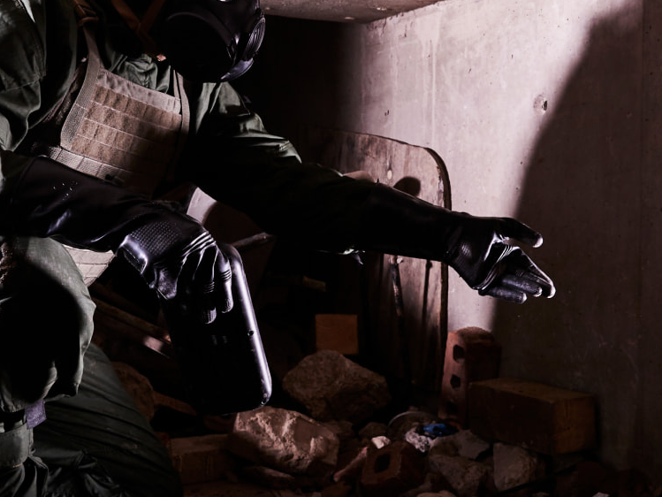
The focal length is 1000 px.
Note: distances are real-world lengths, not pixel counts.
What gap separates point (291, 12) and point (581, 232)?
182 centimetres

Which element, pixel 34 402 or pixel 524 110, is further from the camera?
pixel 524 110

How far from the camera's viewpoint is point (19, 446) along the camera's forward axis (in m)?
2.28

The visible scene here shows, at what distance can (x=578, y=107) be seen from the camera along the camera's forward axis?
3.62 meters

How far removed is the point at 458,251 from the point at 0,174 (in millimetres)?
1096

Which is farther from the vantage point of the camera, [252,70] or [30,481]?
[252,70]

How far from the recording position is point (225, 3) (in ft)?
8.06

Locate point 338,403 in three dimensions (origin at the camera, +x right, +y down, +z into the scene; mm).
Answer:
(32, 650, 4243)

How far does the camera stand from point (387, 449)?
3.55m

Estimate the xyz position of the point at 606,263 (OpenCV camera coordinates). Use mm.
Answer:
(961, 49, 3517)

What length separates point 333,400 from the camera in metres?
4.24

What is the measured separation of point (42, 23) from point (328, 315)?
2.79 m

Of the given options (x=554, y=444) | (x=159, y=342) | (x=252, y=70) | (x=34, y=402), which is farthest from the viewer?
(x=252, y=70)

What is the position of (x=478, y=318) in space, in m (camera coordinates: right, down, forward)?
(0.62, 0.29, 4.24)

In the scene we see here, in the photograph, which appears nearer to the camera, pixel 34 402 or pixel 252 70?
pixel 34 402

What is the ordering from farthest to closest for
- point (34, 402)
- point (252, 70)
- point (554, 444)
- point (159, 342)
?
point (252, 70)
point (159, 342)
point (554, 444)
point (34, 402)

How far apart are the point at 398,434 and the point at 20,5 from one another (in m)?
2.44

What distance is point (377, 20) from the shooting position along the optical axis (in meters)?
4.88

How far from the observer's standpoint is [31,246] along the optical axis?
2227 millimetres

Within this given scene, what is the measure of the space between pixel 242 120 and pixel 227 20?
0.42 m

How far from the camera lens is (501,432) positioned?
12.2ft

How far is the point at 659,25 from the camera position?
325cm

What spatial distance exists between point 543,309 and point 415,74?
137cm
